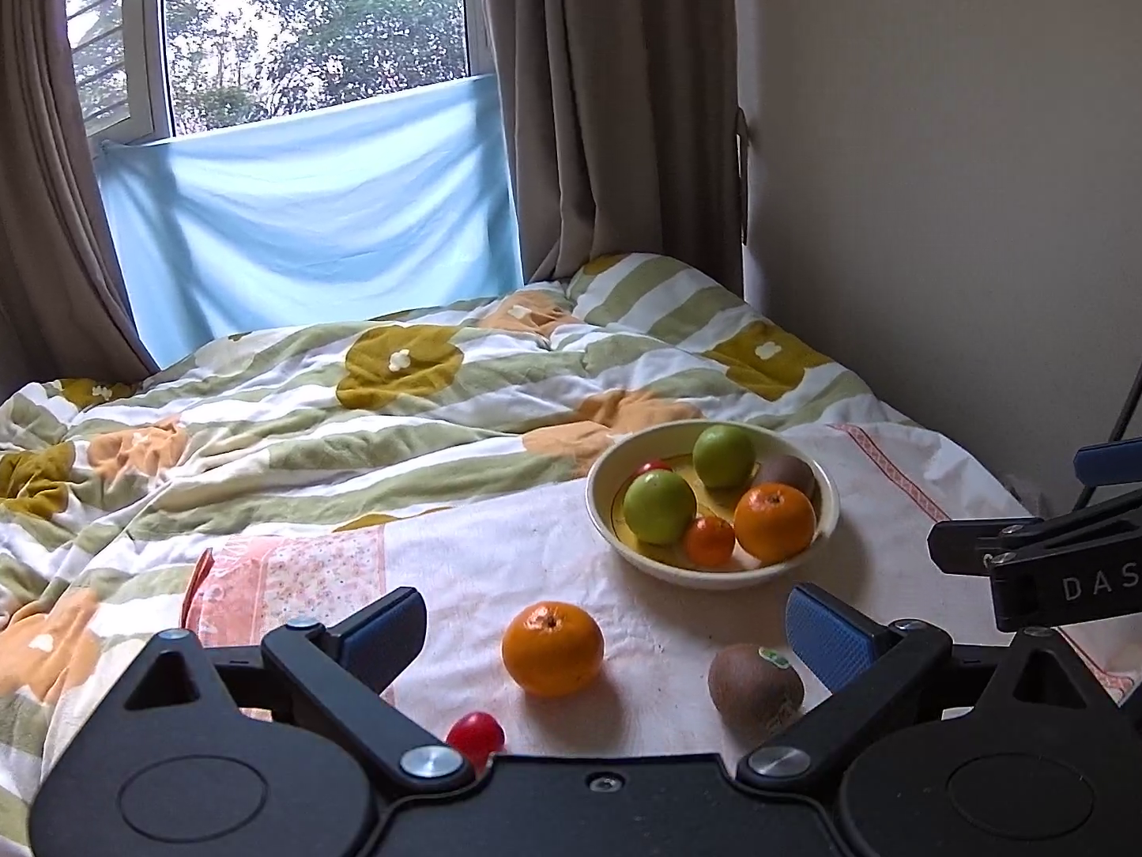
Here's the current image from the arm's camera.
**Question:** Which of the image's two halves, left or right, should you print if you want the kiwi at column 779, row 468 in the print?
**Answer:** Right.

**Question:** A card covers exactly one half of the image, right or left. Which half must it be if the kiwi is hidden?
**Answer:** Right.

